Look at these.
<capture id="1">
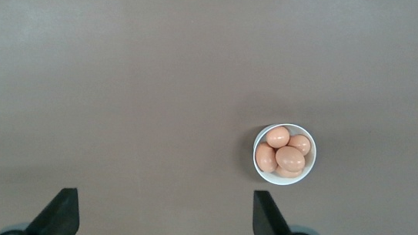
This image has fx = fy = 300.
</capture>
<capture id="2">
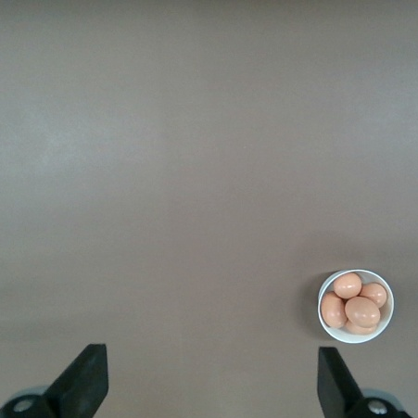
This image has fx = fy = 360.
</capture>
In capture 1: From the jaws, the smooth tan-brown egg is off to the right as seen in the photo.
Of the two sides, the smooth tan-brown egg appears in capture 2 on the right.
